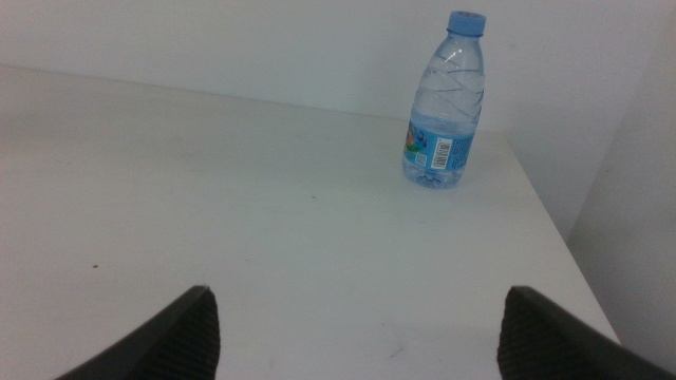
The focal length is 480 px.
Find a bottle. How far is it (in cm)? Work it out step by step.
Pixel: (449, 95)
Endpoints: (417, 91), (481, 108)
Size in the image = sqrt((481 - 417)^2 + (108 - 91)^2) = 66 px
Real size ≈ 6.2 cm
Distance from the camera = focal length * real size / size in the image = 480 * 6.2 / 66 = 45.1 cm
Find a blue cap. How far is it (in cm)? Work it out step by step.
Pixel: (466, 21)
Endpoints: (449, 20), (484, 27)
Size in the image = sqrt((484 - 449)^2 + (27 - 20)^2) = 36 px
Real size ≈ 3.1 cm
Distance from the camera = focal length * real size / size in the image = 480 * 3.1 / 36 = 41.3 cm
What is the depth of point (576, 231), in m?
0.701
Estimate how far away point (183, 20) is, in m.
0.583
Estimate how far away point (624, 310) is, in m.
0.572
